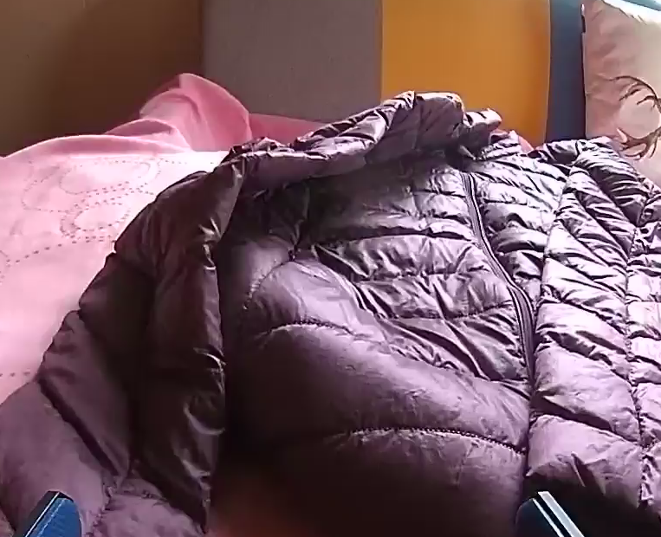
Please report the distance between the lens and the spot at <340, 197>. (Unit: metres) Approximately 0.458 metres
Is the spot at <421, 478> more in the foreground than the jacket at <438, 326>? Yes
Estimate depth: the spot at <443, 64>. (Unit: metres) Approximately 1.156 metres
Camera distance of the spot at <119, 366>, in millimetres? Approximately 263 millimetres
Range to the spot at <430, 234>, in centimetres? Approximately 41.0 centimetres
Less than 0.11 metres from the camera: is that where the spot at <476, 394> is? No
